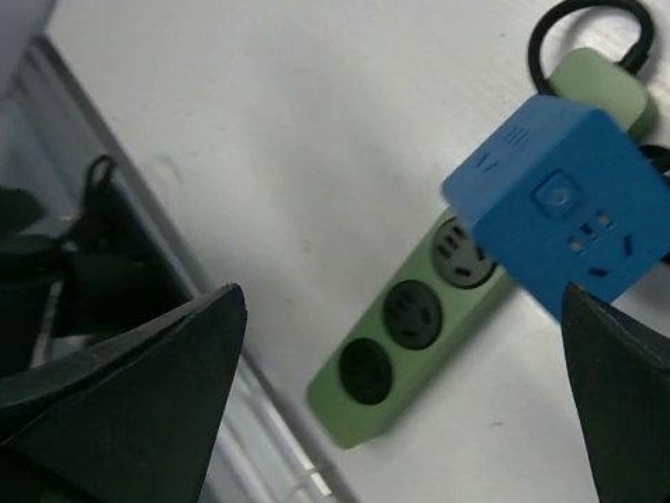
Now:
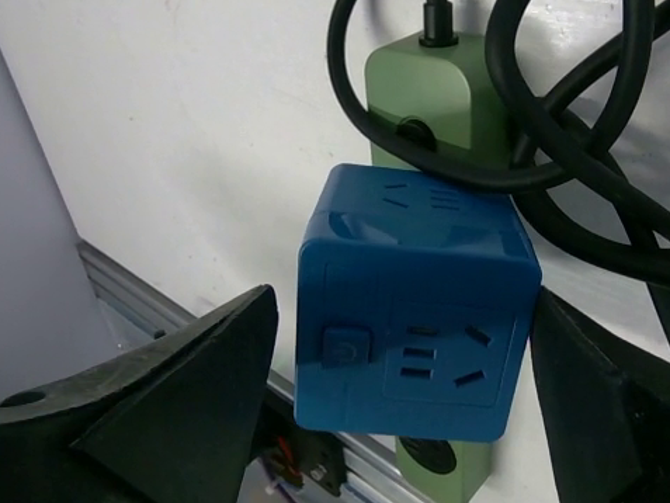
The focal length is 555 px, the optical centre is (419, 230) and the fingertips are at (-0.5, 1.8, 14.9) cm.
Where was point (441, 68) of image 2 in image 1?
[630, 84]
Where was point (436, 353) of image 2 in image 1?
[597, 240]
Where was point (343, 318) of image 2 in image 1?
[571, 173]
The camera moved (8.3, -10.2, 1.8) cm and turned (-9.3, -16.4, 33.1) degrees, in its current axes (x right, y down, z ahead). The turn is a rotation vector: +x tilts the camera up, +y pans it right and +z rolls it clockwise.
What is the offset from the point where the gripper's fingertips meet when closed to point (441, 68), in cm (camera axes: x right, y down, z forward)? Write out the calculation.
Same point in image 1: (630, 84)
Lens distortion: small
Corrected for the turn = (630, 84) rotated by (9.3, 16.4, -33.1) degrees = (677, -210)
Shift in y = -210 − 68 = -278 px
Pixels from centre = -210 − 230 = -440 px
Depth = (focal length × move down − pixels from centre × move ahead) ÷ shift = (555 × (-10.2) − (-440) × 1.8) ÷ (-278) = (-5661 − (-792)) ÷ (-278) = -4869 ÷ (-278) = 17.5 cm
Right of the camera = (x − centre x) × depth ÷ focal length = (441 − 419) × 17.5 ÷ 555 = 0.7 cm
Down from the camera = (y − centre y) × depth ÷ focal length = (68 − 230) × 17.5 ÷ 555 = -5.1 cm
From the fingertips = (right, down, depth) − fingertips = (0.7, -5.1, 17.5) − (-0.5, 1.8, 14.9) = (1.2, -6.9, 2.6) cm
Would the fingertips close on that exact spot? no
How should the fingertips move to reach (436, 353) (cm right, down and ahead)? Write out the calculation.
Same point in image 1: (597, 240)
Lens distortion: small
Corrected for the turn = (597, 240) rotated by (9.3, 16.4, -33.1) degrees = (737, -18)
Shift in y = -18 − 353 = -371 px
Pixels from centre = -18 − 230 = -248 px
Depth = (focal length × move down − pixels from centre × move ahead) ÷ shift = (555 × (-10.2) − (-248) × 1.8) ÷ (-371) = (-5661 − (-446.4)) ÷ (-371) = -5214.6 ÷ (-371) = 14.1 cm
Right of the camera = (x − centre x) × depth ÷ focal length = (436 − 419) × 14.1 ÷ 555 = 0.4 cm
Down from the camera = (y − centre y) × depth ÷ focal length = (353 − 230) × 14.1 ÷ 555 = 3.1 cm
From the fingertips = (right, down, depth) − fingertips = (0.4, 3.1, 14.1) − (-0.5, 1.8, 14.9) = (0.9, 1.3, -0.8) cm
Would the fingertips close on that exact spot? yes
